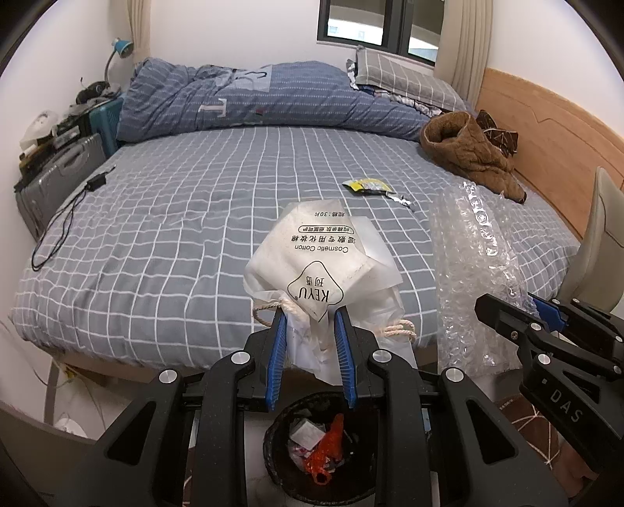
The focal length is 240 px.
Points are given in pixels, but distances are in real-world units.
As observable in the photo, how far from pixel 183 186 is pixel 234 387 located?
0.577m

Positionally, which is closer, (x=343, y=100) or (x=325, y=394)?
(x=325, y=394)

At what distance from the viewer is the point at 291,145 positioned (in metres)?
0.776

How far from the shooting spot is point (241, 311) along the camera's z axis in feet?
0.988

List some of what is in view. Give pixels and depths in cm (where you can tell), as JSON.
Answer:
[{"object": "grey suitcase", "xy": [55, 176]}, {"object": "brown jacket", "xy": [468, 156], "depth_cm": 66.7}, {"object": "white cosmetic-cotton drawstring bag", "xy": [316, 269], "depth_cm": 11.6}, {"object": "blue duvet", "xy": [250, 101], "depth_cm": 82.0}, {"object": "grey checked bed", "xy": [195, 218], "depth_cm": 42.5}, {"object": "yellow wrapper", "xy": [369, 185], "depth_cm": 53.5}]

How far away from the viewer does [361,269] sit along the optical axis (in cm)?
11.2

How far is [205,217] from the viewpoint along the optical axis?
43.0 centimetres

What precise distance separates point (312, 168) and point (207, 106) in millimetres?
612

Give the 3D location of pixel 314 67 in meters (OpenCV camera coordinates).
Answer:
(0.022, -0.868, 0.855)

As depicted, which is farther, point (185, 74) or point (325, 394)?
point (185, 74)

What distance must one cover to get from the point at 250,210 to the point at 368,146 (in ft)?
2.035

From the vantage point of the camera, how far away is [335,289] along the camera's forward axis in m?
0.110

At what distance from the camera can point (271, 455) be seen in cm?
35.4

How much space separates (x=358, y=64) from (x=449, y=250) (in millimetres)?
1258

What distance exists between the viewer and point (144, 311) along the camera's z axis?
0.283m

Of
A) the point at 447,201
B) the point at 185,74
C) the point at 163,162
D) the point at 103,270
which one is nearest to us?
the point at 447,201

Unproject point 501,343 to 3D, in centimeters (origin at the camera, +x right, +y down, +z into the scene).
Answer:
(12.7, 5.8, 11.3)

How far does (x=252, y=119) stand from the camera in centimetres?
88.3
